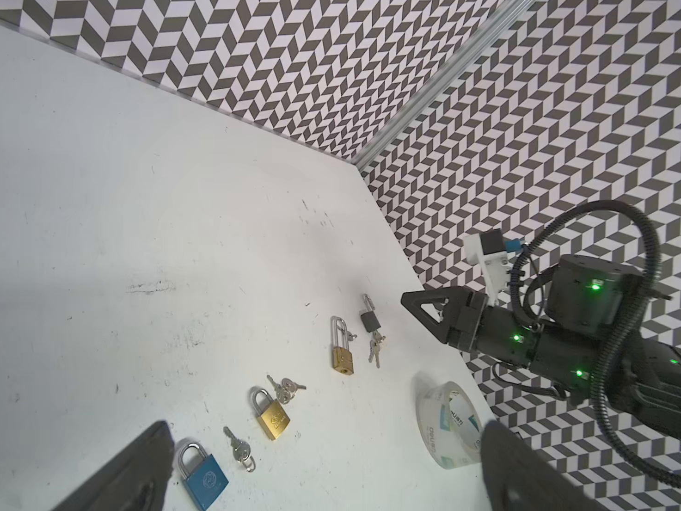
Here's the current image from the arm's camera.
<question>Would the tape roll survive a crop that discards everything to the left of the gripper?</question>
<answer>yes</answer>
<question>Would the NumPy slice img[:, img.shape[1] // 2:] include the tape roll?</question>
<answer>yes</answer>
